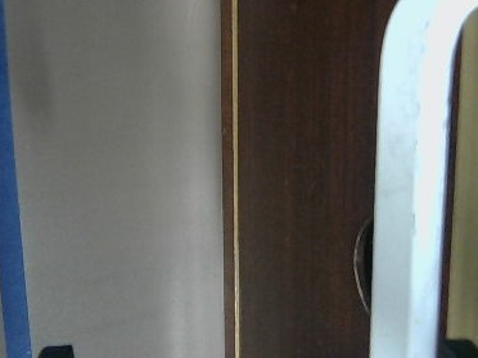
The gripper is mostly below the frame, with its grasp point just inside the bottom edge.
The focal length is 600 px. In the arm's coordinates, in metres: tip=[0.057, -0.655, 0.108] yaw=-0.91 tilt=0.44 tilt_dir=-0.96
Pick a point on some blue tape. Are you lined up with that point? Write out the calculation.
Blue tape: at (16, 331)
Spot straight below the gripper: (126, 243)
Gap right in the picture: about -0.049 m
Gap up in the picture: about -0.030 m
Picture right, in the arm's axes = (cos(yaw), sin(yaw)) = (cos(-0.91), sin(-0.91)) = (0.614, -0.790)
Picture up, in the arm's axes = (-sin(yaw), cos(yaw)) = (0.790, 0.614)
Move = gap right * picture right + gap up * picture up = -0.049 * (0.614, -0.790) + (-0.030) * (0.790, 0.614) = (-0.054, 0.020) m
Goal = tip + move = (0.057, -0.655) + (-0.054, 0.020) = (0.003, -0.635) m
Length of the move = sqrt((-0.054)^2 + 0.020^2) = 0.058 m
Lined up (within 0.02 m)? 0.058 >= 0.02, so no
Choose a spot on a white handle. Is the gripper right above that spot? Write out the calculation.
White handle: at (429, 14)
Spot straight below the gripper: (126, 243)
Gap right in the picture: about 0.011 m
Gap up in the picture: about 0.087 m
Picture right, in the arm's axes = (cos(yaw), sin(yaw)) = (cos(-0.91), sin(-0.91)) = (0.614, -0.790)
Picture up, in the arm's axes = (-sin(yaw), cos(yaw)) = (0.790, 0.614)
Move = gap right * picture right + gap up * picture up = 0.011 * (0.614, -0.790) + 0.087 * (0.790, 0.614) = (0.075, 0.045) m
Goal = tip + move = (0.057, -0.655) + (0.075, 0.045) = (0.132, -0.610) m
Length of the move = sqrt(0.075^2 + 0.045^2) = 0.087 m
Lined up (within 0.02 m)? 0.087 >= 0.02, so no
